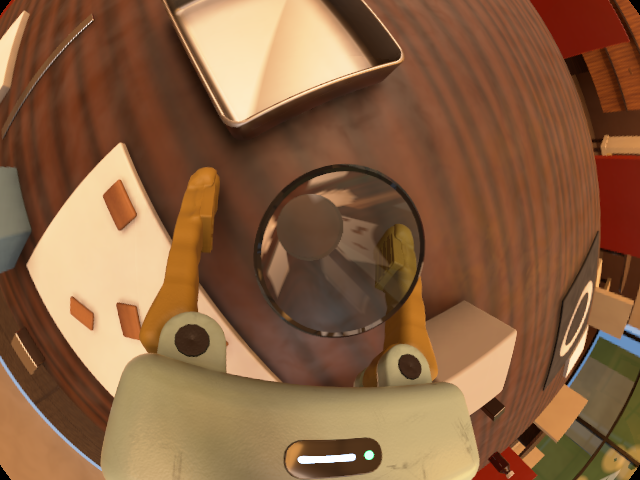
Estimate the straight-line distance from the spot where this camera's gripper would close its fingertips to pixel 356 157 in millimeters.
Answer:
55

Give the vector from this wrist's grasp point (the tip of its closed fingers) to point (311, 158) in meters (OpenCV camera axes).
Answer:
(0.003, -0.038, 0.012)

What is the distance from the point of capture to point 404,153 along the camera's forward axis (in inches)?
6.20

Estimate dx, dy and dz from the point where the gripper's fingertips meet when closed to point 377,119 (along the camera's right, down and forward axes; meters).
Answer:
(0.049, -0.071, 0.015)

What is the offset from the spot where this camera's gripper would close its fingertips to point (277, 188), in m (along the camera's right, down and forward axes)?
(-0.019, -0.018, 0.011)

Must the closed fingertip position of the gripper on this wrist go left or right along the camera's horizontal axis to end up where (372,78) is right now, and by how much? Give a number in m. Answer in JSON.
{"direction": "right", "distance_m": 0.042}

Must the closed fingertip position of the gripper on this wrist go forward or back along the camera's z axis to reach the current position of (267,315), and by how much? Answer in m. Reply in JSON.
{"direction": "forward", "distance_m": 0.024}

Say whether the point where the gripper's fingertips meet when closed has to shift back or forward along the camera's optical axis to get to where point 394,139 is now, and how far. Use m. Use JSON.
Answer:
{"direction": "forward", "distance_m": 0.020}

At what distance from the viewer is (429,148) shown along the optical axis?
161 millimetres

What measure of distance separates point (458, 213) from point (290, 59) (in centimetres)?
17.7

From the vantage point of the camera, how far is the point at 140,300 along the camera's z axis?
130 millimetres

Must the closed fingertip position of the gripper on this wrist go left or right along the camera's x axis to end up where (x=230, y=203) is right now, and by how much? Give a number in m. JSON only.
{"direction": "left", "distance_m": 0.049}

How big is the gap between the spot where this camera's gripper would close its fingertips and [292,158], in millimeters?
40

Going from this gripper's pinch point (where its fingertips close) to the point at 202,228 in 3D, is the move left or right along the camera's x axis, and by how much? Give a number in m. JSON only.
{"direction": "left", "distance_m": 0.041}

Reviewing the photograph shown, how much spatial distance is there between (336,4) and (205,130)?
142 millimetres

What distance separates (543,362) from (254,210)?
0.621 metres

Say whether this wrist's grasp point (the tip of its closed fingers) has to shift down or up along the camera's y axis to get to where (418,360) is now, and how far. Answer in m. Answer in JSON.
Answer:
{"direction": "down", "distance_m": 0.054}

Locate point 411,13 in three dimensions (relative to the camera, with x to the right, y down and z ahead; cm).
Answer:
(8.6, -21.3, 13.6)

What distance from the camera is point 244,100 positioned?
0.422 feet

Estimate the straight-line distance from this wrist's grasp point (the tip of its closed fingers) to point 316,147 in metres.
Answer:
0.047
